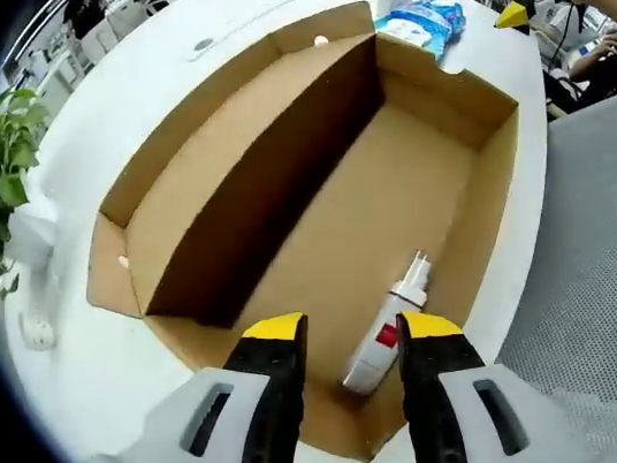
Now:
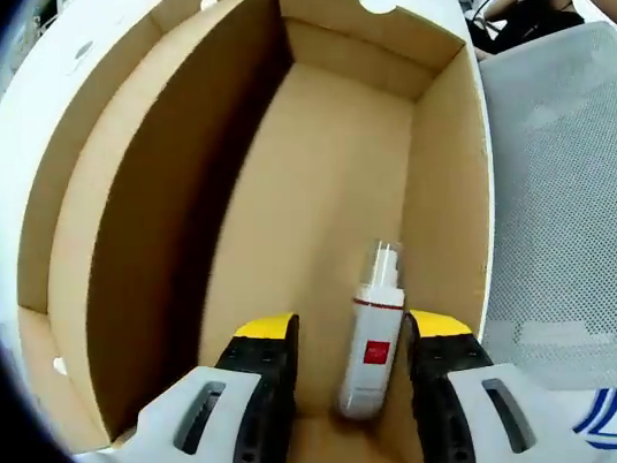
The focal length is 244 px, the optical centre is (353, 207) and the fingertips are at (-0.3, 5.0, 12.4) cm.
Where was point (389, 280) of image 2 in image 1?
[418, 283]
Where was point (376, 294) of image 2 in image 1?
[405, 290]
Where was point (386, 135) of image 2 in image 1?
[447, 175]
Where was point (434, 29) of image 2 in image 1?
[492, 91]
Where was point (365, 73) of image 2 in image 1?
[438, 119]
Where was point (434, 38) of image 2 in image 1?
[491, 98]
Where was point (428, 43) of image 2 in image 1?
[486, 102]
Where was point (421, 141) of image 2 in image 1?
[474, 184]
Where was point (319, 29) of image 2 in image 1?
[404, 79]
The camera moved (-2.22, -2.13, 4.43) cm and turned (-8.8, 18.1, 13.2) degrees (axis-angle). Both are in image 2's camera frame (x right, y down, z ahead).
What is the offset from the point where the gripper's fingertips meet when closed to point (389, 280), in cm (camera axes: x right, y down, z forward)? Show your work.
Match in image 1: (418, 283)
Lens distortion: small
Corrected for the turn = (418, 283) rotated by (8.8, -18.1, -13.2) degrees = (349, 234)
Parallax in y = 234 − 280 = -46 px
Pixels from centre = 234 − 207 = 27 px
Depth = (focal length × move down − pixels from centre × move ahead) / parallax = (244 × (-2.13) − 27 × 4.43) / (-46) = (-519.72 − 119.61) / (-46) = -639.33 / (-46) = 13.9 cm
Right of the camera = (x − centre x) × depth / focal length = (389 − 353) × 13.9 / 244 = 2.1 cm
Down from the camera = (y − centre y) × depth / focal length = (280 − 207) × 13.9 / 244 = 4.2 cm
From the fingertips = (right, down, depth) − fingertips = (2.1, 4.2, 13.9) − (-0.3, 5.0, 12.4) = (2.4, -0.8, 1.5) cm
If I closed now, would that point be between the fingertips? maybe
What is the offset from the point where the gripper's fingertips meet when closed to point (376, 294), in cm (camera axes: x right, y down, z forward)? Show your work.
Match in image 1: (405, 290)
Lens distortion: small
Corrected for the turn = (405, 290) rotated by (8.8, -18.1, -13.2) degrees = (339, 244)
Parallax in y = 244 − 294 = -50 px
Pixels from centre = 244 − 207 = 37 px
Depth = (focal length × move down − pixels from centre × move ahead) / parallax = (244 × (-2.13) − 37 × 4.43) / (-50) = (-519.72 − 163.91) / (-50) = -683.63 / (-50) = 13.7 cm
Right of the camera ≈ 1.4 cm
Down from the camera ≈ 5.1 cm
From the fingertips = (right, down, depth) − fingertips = (1.4, 5.1, 13.7) − (-0.3, 5.0, 12.4) = (1.7, 0.1, 1.3) cm
If I closed now, would that point be between the fingertips? maybe
